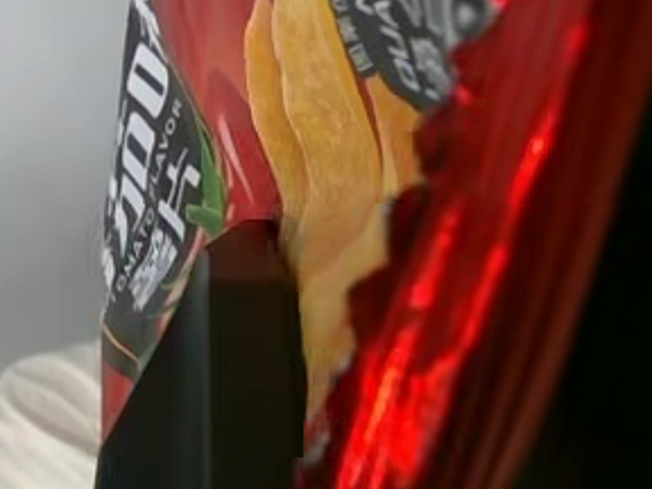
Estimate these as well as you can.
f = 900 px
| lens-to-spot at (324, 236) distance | 7.6 cm |
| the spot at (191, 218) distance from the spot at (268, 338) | 5.0 cm |
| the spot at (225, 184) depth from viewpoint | 10.6 cm |
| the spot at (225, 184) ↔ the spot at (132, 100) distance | 5.6 cm |
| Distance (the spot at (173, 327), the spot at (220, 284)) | 0.6 cm |
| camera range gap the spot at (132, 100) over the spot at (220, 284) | 7.5 cm |
